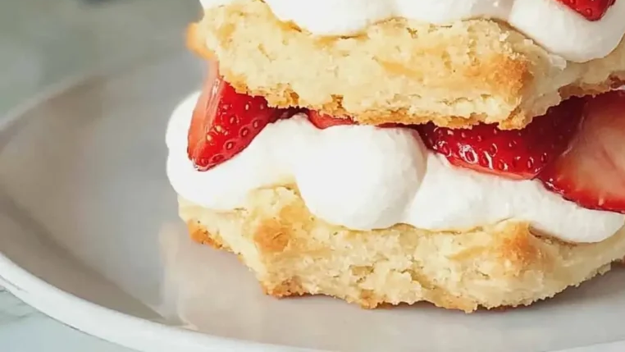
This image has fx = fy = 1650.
depth at the biscuit bottom half	26.9 cm
distance the strawberry @ (508, 144) to the biscuit bottom half @ (414, 253)	2.4 cm
distance camera to the strawberry @ (508, 144)	26.8 cm
